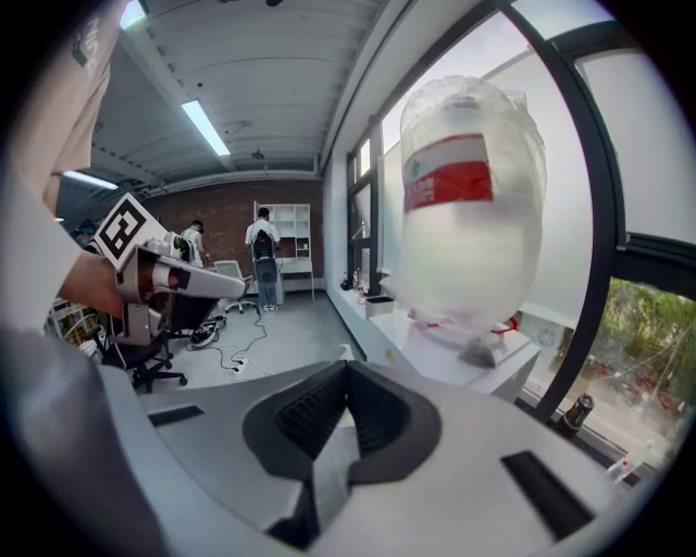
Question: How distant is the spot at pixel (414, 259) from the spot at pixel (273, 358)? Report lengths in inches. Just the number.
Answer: 65.1

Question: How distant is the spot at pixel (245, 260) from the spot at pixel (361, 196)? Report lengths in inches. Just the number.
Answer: 103.8

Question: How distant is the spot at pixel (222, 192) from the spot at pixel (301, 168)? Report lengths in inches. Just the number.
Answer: 69.1

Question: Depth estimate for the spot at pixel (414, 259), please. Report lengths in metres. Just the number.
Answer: 0.250

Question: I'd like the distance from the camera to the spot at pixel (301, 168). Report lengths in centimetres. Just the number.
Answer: 307.2

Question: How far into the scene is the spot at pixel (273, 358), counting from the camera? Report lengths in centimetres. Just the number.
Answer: 141.5

